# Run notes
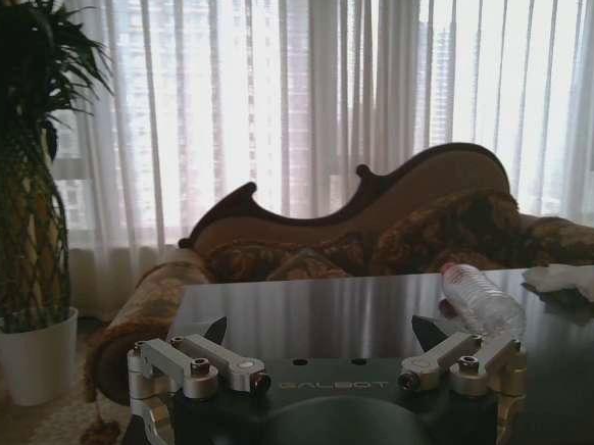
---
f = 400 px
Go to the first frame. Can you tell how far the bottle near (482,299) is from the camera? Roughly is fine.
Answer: about 0.5 m
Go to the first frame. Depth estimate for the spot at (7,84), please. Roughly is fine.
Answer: about 1.5 m
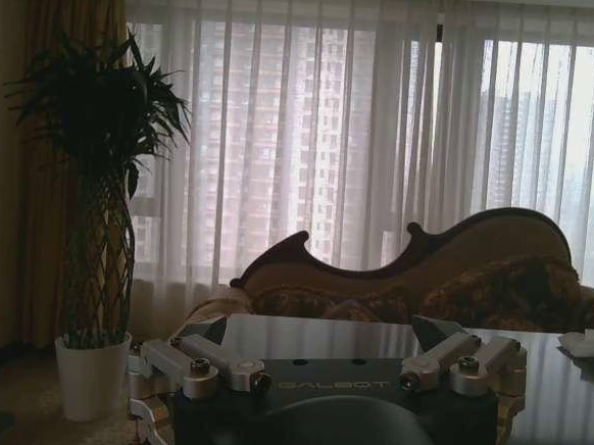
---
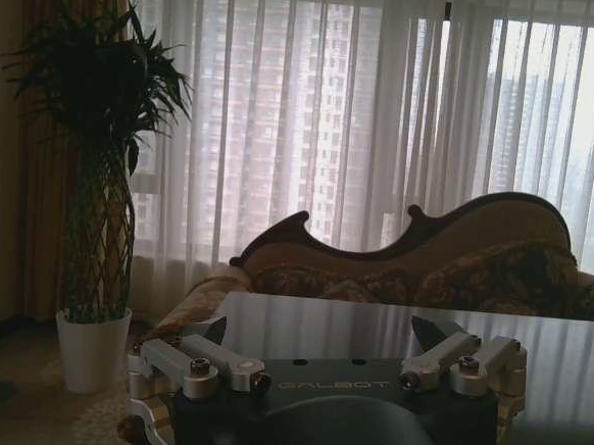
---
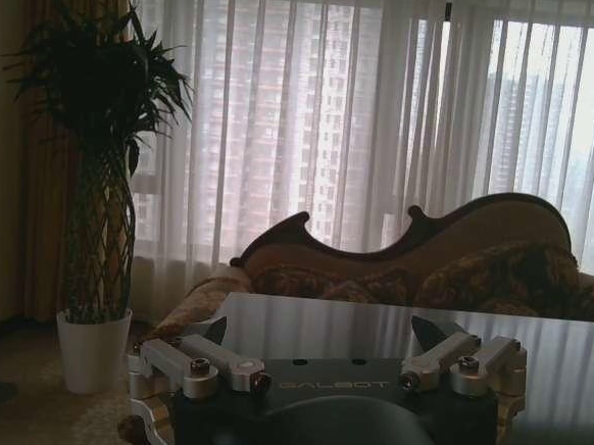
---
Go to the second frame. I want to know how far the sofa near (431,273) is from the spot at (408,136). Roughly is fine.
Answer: about 1.0 m
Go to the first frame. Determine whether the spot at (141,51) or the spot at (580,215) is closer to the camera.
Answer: the spot at (141,51)
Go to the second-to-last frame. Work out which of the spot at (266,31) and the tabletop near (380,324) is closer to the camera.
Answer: the tabletop near (380,324)
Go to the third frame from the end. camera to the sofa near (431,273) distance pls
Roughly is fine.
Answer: about 1.9 m
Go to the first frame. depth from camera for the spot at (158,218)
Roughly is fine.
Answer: about 2.4 m
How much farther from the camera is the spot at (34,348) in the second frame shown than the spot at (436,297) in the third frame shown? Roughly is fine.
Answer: 0.7 m
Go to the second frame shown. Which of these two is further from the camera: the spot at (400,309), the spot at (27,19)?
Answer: the spot at (27,19)
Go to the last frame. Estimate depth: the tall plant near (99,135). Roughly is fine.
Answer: about 1.8 m
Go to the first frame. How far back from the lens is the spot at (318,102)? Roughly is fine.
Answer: about 2.5 m
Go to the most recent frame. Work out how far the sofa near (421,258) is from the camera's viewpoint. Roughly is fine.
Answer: about 1.9 m
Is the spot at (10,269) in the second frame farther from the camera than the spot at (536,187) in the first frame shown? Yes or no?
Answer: no
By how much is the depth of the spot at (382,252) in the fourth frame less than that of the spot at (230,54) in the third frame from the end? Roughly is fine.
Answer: 0.5 m
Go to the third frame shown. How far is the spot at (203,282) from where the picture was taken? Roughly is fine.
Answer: about 1.7 m
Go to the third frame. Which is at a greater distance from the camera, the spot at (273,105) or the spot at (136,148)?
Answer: the spot at (273,105)
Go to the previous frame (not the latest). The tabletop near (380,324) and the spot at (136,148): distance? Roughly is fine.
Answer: about 1.7 m
